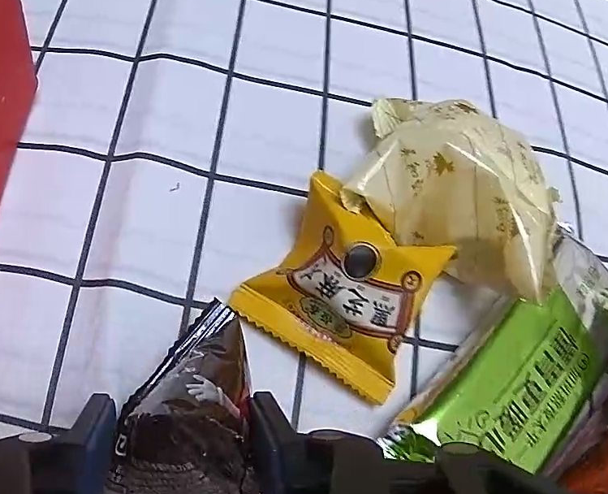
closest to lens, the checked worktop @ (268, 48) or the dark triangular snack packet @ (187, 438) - the dark triangular snack packet
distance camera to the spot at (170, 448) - 12.8 cm
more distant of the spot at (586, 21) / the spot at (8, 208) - the spot at (586, 21)
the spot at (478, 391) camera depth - 17.7 cm
